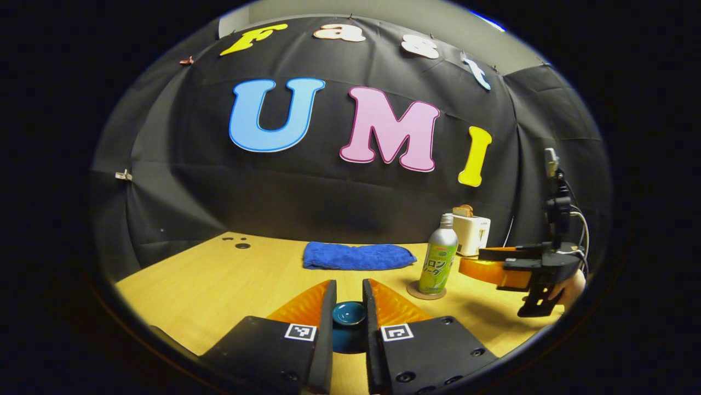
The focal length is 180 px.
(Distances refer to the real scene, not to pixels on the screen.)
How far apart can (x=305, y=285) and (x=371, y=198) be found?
16.10 inches

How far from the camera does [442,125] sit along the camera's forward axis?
623 mm

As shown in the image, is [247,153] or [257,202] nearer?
[247,153]

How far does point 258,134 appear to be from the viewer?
0.485 meters

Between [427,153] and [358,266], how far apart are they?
0.529 meters

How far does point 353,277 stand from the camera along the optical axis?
16.60 inches

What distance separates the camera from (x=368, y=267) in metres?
0.477

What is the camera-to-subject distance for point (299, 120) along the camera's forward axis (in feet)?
1.677

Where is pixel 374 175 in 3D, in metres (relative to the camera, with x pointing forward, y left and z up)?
(0.625, -0.074, 0.105)

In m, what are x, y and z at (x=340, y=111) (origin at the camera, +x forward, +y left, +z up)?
(0.539, 0.047, 0.352)

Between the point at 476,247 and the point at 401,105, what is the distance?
2.251 ft

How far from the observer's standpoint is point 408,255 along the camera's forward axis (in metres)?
0.544

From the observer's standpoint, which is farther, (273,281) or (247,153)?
(247,153)

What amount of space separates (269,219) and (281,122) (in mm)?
395

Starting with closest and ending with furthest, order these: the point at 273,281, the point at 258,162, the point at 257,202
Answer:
the point at 273,281 < the point at 258,162 < the point at 257,202

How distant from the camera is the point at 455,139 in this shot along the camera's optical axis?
0.644m

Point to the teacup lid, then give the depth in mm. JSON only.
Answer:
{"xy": [349, 314], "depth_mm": 97}

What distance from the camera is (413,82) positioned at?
561mm
